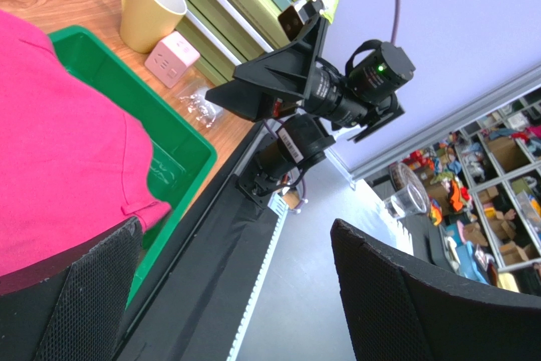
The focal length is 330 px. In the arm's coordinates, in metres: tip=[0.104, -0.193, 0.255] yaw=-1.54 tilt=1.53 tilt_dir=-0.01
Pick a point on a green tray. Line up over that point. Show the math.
Green tray: pixel (184, 158)
Going straight down, the gripper lands at: (73, 324)
Error right in the image ~ 0.084 m
Error up in the image ~ 0.242 m
Image right, in the arm's axes = (cos(yaw), sin(yaw)) = (cos(-1.54), sin(-1.54)) = (0.031, -1.000)
Image up, in the arm's axes = (-sin(yaw), cos(yaw)) = (1.000, 0.031)
Move = error right * image right + error up * image up = 0.084 * (0.031, -1.000) + 0.242 * (1.000, 0.031) = (0.245, -0.076) m
New position = tip + move = (0.104, -0.193) + (0.245, -0.076) = (0.349, -0.269) m
Distance to move = sqrt(0.245**2 + (-0.076)**2) = 0.257 m
Lined up already (within 0.02 m)? 0.257 >= 0.02, so no
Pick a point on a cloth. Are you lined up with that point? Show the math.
Cloth: pixel (33, 152)
Going straight down, the gripper lands at: (73, 324)
Error right in the image ~ -0.090 m
Error up in the image ~ 0.127 m
Image right, in the arm's axes = (cos(yaw), sin(yaw)) = (cos(-1.54), sin(-1.54)) = (0.031, -1.000)
Image up, in the arm's axes = (-sin(yaw), cos(yaw)) = (1.000, 0.031)
Move = error right * image right + error up * image up = -0.090 * (0.031, -1.000) + 0.127 * (1.000, 0.031) = (0.124, 0.094) m
New position = tip + move = (0.104, -0.193) + (0.124, 0.094) = (0.228, -0.099) m
Distance to move = sqrt(0.124**2 + 0.094**2) = 0.156 m
Lined up (within 0.02 m)? 0.156 >= 0.02, so no
